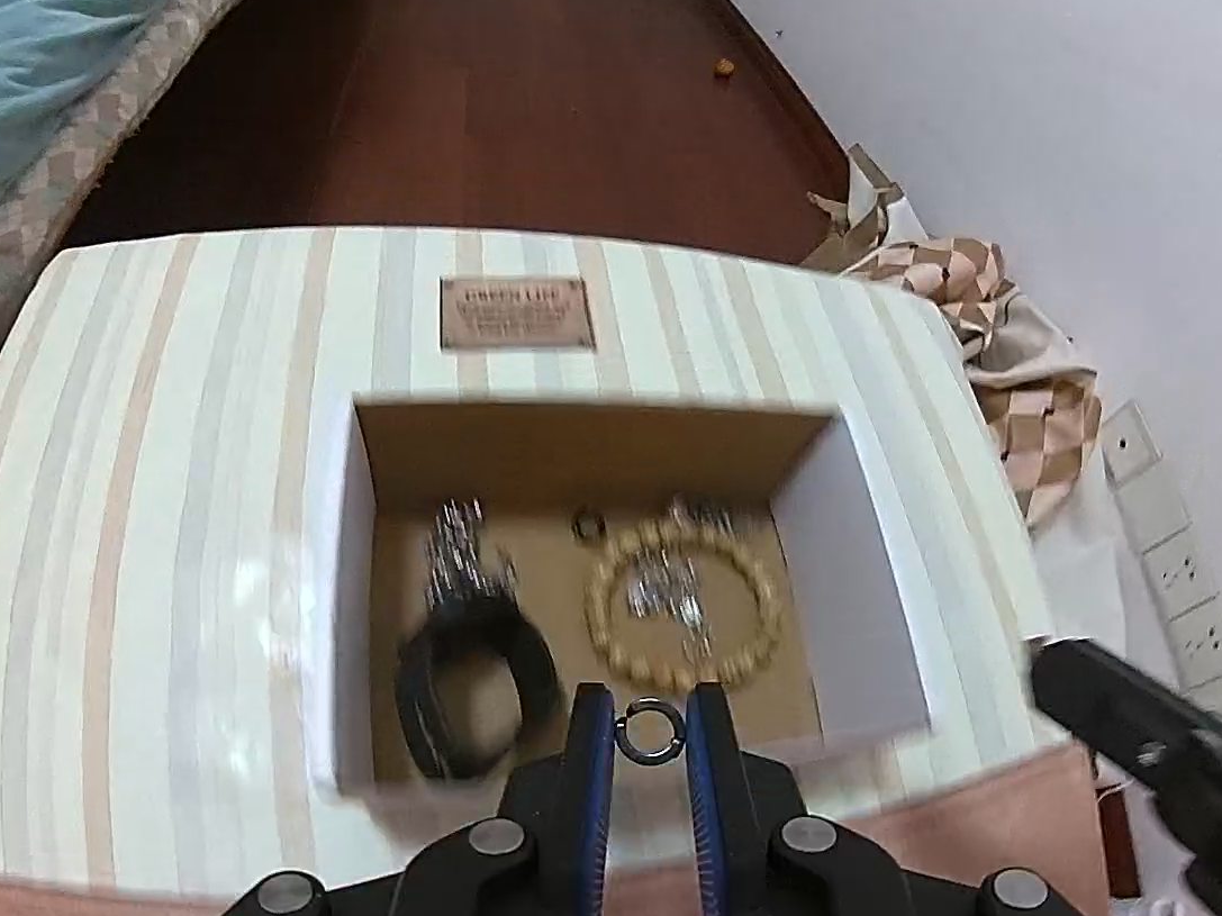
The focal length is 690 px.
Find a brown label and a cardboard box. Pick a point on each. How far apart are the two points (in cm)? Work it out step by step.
Brown label: at (480, 309), depth ≈ 31.7 cm
Cardboard box: at (842, 680), depth ≈ 24.5 cm
Gap in the image plane ≈ 22.3 cm
Depth gap = 31.7 - 24.5 = 7.2 cm
Straight-line distance = sqrt(gap in the image plane^2 + depth gap^2) = sqrt(22.3^2 + 7.2^2) = 23.4 cm
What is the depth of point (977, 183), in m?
0.883
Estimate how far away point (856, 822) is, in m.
0.244
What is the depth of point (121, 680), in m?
0.199
